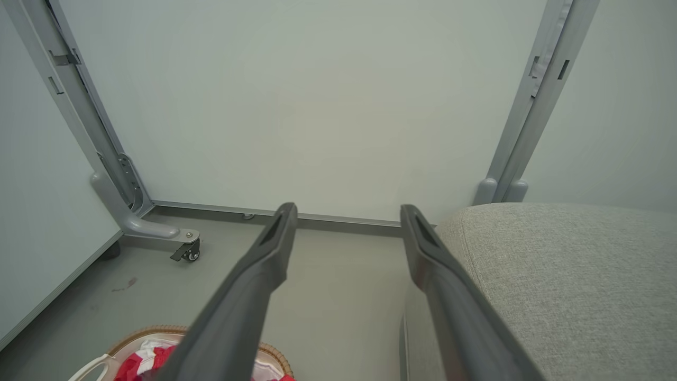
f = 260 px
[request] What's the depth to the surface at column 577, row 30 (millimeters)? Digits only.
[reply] 435
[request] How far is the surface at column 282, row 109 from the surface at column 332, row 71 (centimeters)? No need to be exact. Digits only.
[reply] 14
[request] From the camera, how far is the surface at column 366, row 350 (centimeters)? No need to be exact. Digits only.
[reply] 52
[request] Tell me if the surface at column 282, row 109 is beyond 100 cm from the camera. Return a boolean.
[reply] false
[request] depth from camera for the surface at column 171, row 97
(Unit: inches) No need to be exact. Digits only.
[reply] 23
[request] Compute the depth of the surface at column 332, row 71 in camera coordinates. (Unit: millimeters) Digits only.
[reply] 524
